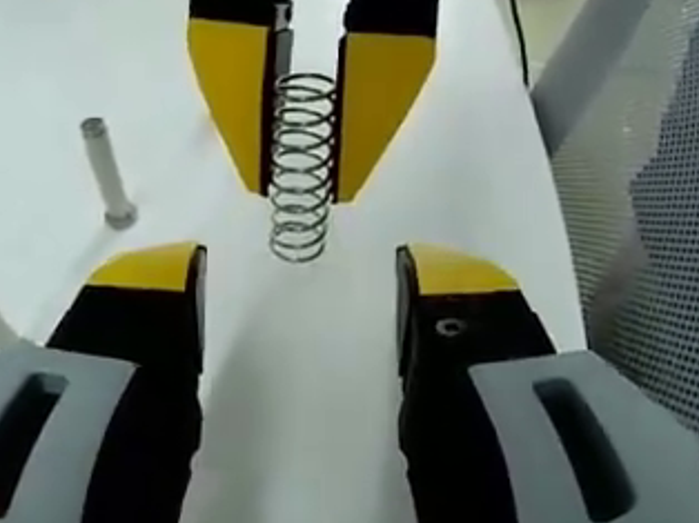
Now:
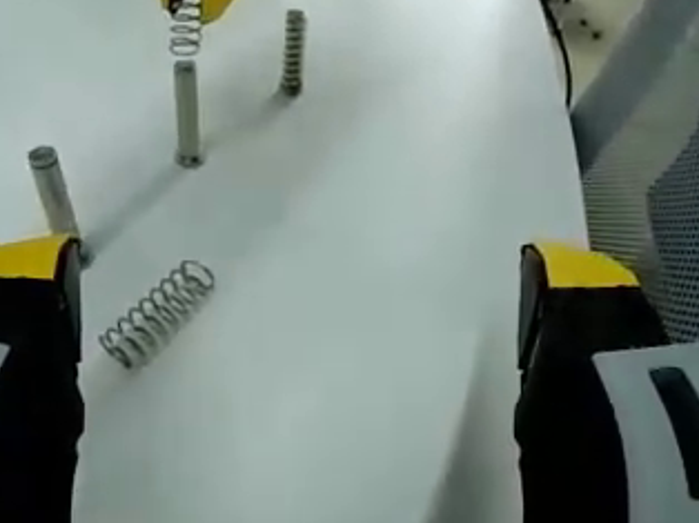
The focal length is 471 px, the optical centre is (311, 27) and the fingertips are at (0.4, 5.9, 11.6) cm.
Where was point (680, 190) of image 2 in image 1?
[661, 178]
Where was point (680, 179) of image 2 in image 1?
[660, 165]
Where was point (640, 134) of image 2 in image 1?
[608, 112]
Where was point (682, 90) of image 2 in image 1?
[651, 63]
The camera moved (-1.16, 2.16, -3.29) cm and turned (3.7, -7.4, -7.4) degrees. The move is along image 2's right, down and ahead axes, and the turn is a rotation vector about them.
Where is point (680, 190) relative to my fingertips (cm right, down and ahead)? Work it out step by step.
In image 1: (661, 178)
Lens distortion: too large to triangulate
Depth by eye ≈ 17.5 cm
Right of the camera ≈ 18.9 cm
Down from the camera ≈ 8.4 cm
Offset = (right, down, depth) - fingertips = (18.9, 8.4, 17.5) - (0.4, 5.9, 11.6) = (18.5, 2.5, 5.9) cm
Between the fingers? no
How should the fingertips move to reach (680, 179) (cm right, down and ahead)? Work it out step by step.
In image 1: (660, 165)
Lens distortion: too large to triangulate
Depth by eye ≈ 18.1 cm
Right of the camera ≈ 19.3 cm
Down from the camera ≈ 8.0 cm
Offset = (right, down, depth) - fingertips = (19.3, 8.0, 18.1) - (0.4, 5.9, 11.6) = (18.9, 2.1, 6.5) cm
Between the fingers? no
